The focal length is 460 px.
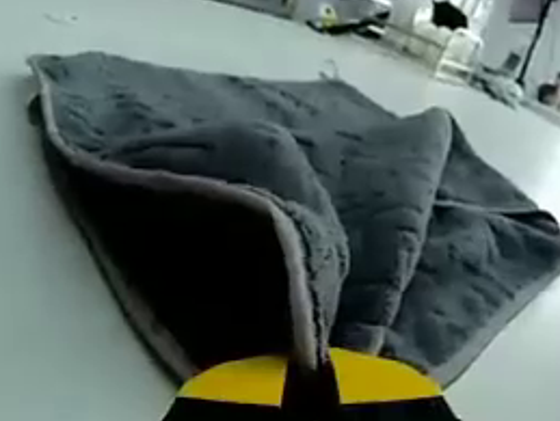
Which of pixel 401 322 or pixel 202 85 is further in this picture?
pixel 202 85

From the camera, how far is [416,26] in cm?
133.1

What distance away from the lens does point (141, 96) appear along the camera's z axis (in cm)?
28.2

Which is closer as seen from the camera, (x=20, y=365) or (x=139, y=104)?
(x=20, y=365)

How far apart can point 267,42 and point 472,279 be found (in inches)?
25.83

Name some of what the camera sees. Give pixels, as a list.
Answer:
- grey towel [297, 208]

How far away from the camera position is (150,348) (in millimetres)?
133

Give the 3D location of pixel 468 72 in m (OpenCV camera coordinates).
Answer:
(0.644, -0.463, 1.424)

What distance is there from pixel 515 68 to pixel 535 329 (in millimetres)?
2370

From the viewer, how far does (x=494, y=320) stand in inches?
7.85

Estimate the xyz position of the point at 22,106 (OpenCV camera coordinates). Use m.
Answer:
(-0.153, -0.056, 0.236)

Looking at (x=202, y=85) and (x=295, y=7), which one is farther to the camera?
(x=295, y=7)

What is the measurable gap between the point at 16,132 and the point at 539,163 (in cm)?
72.4

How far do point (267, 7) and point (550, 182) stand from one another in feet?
7.86

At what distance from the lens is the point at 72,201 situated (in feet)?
0.59

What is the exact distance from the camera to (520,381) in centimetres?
17.0

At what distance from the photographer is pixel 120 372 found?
0.396 ft

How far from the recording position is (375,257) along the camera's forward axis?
0.621ft
